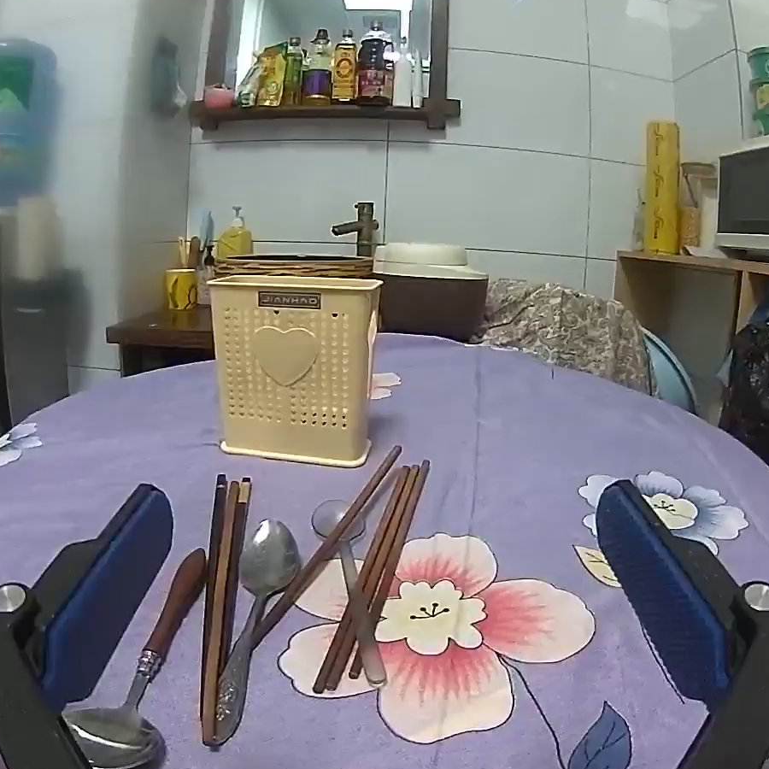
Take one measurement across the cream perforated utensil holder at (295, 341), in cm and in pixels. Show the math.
Physical size ≈ 13.1 cm
Edge pixels: (217, 366), (370, 373)
Size in the image = √((370 − 217)² + (373 − 366)²) = 153 px
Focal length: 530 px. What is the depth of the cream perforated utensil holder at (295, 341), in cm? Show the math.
Depth = focal length × physical size ÷ size in the image = 530 × 13.1 ÷ 153 = 45.4 cm
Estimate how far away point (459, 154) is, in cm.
140.1
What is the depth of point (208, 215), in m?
1.413
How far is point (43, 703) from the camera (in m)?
0.043
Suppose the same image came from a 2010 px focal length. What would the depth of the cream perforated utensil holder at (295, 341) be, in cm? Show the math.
Depth = focal length × physical size ÷ size in the image = 2010 × 13.1 ÷ 153 = 172.1 cm
